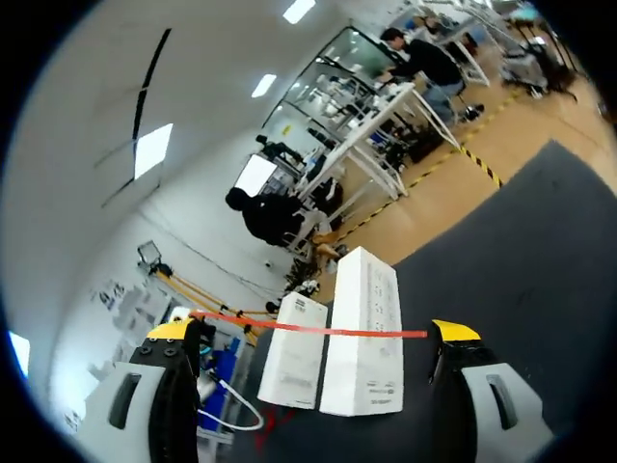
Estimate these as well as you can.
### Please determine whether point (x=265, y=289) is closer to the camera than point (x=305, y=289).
no

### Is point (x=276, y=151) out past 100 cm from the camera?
yes

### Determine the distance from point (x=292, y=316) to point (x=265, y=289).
255 cm

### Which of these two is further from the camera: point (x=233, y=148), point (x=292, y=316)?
point (x=233, y=148)

